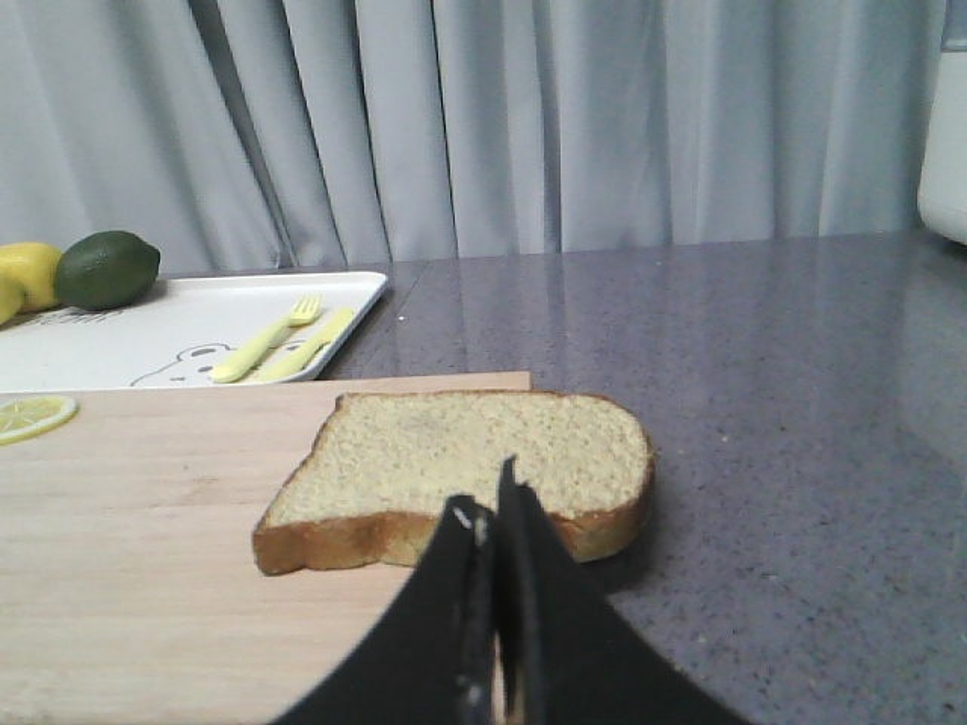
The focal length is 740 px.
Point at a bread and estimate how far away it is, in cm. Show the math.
Location: (364, 499)
Endpoints: (283, 485), (653, 469)
Apparent size = √((653 - 283)² + (485 - 469)²) = 370 px
Real size ≈ 14.1 cm
Distance from the camera = focal length · real size / apparent size = 740 · 14.1 / 370 = 28.2 cm
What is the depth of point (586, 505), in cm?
25.8
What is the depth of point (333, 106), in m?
0.724
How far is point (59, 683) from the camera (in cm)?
22.3
